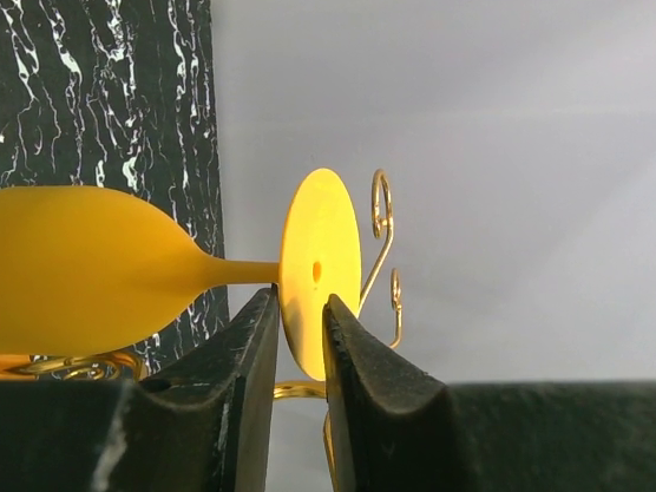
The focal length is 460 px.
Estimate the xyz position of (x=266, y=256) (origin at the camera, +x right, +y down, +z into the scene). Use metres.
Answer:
(-0.112, 0.019, 0.830)

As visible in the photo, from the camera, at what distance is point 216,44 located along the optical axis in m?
0.791

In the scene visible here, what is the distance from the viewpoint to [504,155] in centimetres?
70.1

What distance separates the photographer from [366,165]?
2.490ft

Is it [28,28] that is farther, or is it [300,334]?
[28,28]

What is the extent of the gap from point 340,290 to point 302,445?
79.5 cm

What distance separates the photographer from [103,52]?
1.640 feet

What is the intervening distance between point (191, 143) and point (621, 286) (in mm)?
665

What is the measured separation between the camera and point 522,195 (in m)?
0.702

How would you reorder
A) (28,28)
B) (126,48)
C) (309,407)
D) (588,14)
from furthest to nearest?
(309,407), (588,14), (126,48), (28,28)

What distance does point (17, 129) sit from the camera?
0.396m

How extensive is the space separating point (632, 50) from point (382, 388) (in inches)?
29.58

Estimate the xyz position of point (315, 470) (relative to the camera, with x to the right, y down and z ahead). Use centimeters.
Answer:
(-2.4, 42.9, 88.6)

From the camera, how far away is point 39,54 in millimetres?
418

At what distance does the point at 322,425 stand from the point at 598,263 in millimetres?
538

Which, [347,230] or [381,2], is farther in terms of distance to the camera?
[381,2]

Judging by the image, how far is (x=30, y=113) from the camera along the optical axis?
409mm
